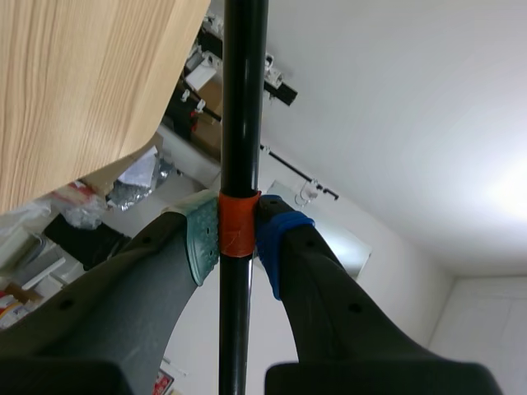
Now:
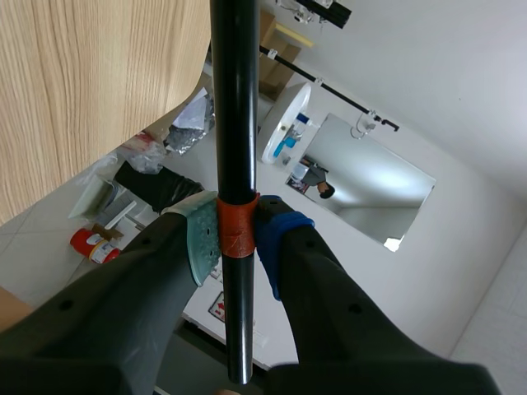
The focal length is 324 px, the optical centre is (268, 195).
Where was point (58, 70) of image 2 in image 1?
[22, 100]
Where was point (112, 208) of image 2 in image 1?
[35, 265]
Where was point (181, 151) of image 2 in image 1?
[124, 207]
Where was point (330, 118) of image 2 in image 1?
[276, 185]
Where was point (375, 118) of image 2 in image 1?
[317, 186]
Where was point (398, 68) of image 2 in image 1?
[338, 144]
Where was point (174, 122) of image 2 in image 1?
[119, 177]
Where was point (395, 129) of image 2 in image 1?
[335, 198]
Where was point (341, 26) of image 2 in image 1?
[288, 104]
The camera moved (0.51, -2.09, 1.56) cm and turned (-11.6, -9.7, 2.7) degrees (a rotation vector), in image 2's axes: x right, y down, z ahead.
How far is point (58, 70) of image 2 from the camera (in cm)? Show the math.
Match in image 1: (22, 100)
Lens distortion: too large to triangulate
Depth ≈ 22.6 cm
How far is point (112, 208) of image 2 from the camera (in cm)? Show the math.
Match in image 1: (35, 265)
Lens distortion: small
Corrected for the turn = (35, 265) rotated by (11.6, 9.7, -2.7) degrees = (116, 203)
Disparity in y = 203 - 208 = -5 px, too small to triangulate
Depth ≈ 198.8 cm
